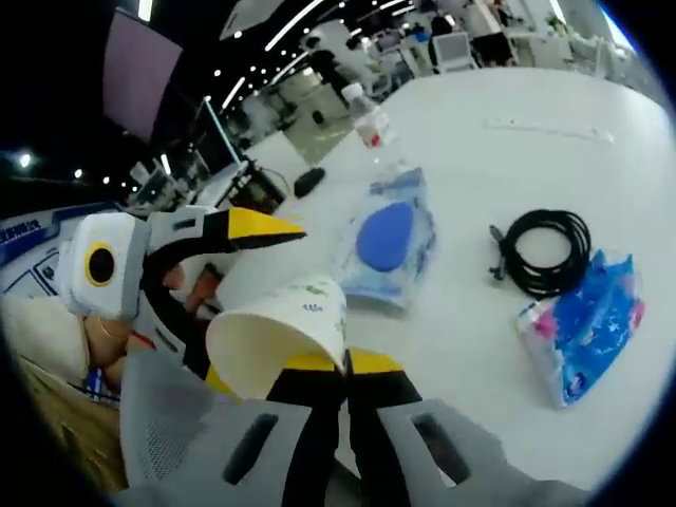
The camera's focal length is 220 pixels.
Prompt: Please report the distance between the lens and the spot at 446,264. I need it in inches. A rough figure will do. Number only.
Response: 9

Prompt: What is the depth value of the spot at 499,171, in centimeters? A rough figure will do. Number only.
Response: 25

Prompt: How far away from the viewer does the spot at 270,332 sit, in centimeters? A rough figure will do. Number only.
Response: 9

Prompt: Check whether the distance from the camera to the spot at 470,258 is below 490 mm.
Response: yes

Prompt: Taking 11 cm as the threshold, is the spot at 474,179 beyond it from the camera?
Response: yes

